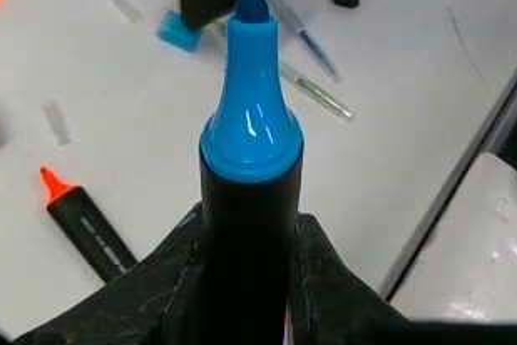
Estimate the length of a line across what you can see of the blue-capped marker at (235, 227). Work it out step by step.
Physical size ≈ 1.5 cm
Endpoints: (204, 227), (293, 227)
Apparent size = 293 - 204 = 89 px
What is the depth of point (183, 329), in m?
0.081
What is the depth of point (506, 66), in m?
0.606
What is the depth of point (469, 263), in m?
0.484
